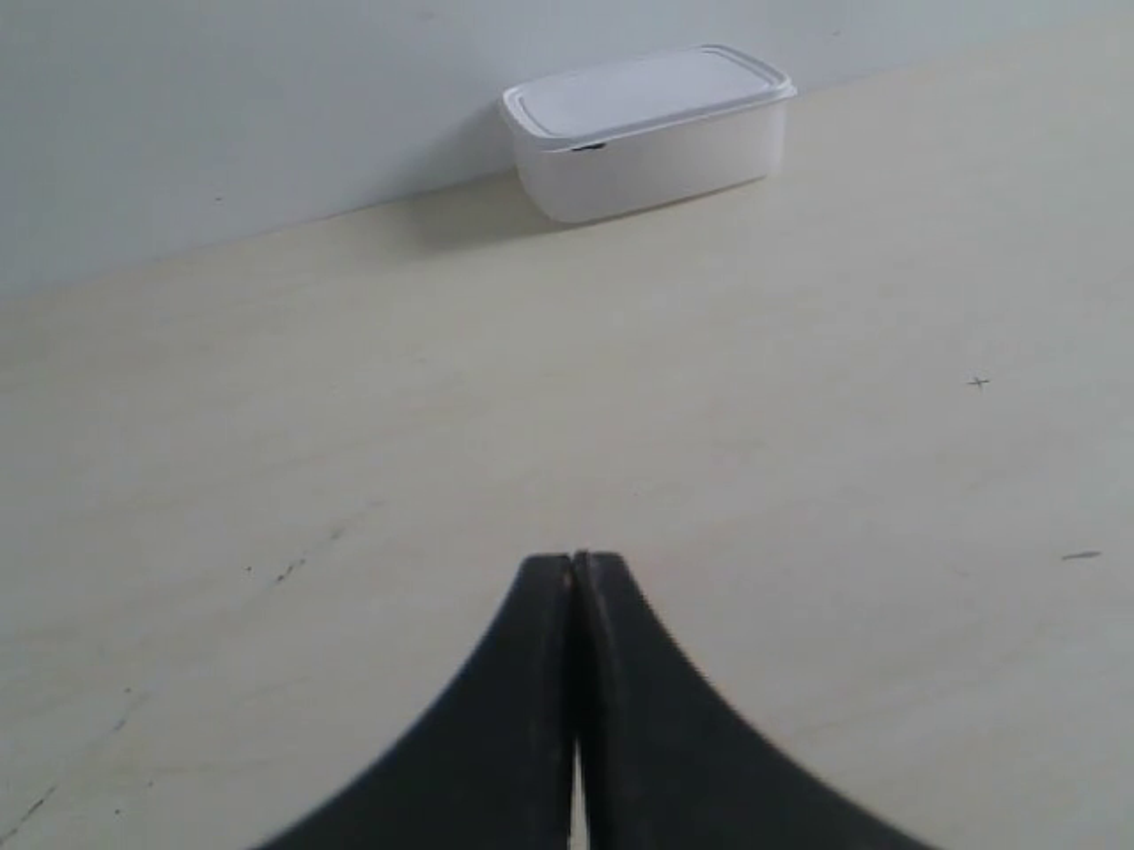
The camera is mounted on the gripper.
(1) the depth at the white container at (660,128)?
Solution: 22.2 in
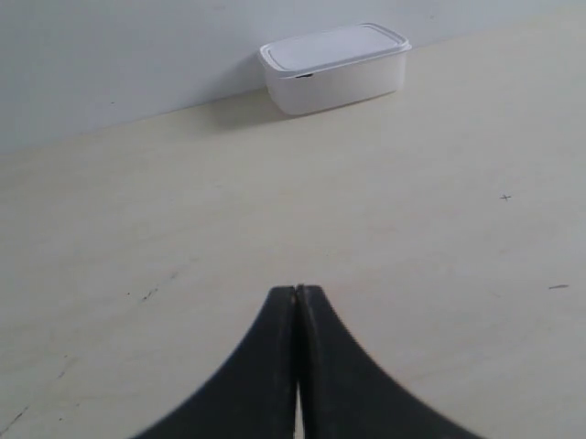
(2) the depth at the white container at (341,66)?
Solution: 22.2 in
